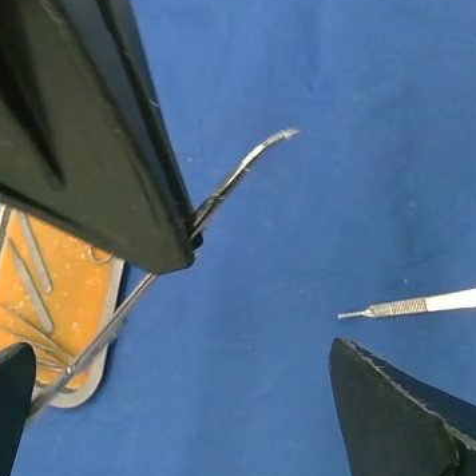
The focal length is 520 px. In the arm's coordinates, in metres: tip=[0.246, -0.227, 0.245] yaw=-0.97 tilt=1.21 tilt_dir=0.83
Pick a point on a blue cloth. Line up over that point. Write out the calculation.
Blue cloth: pixel (451, 74)
Going straight down, the gripper lands at: (376, 392)
Error right in the picture: about 0.074 m
Error up in the picture: about 0.212 m
Picture right, in the arm's axes = (cos(yaw), sin(yaw)) = (cos(-0.97), sin(-0.97)) = (0.565, -0.825)
Picture up, in the arm's axes = (-sin(yaw), cos(yaw)) = (0.825, 0.565)
Move = error right * picture right + error up * picture up = 0.074 * (0.565, -0.825) + 0.212 * (0.825, 0.565) = (0.217, 0.059) m
Goal = tip + move = (0.246, -0.227) + (0.217, 0.059) = (0.463, -0.168) m
Length of the move = sqrt(0.217^2 + 0.059^2) = 0.225 m
Already lined up (within 0.02 m)? 0.225 >= 0.02, so no
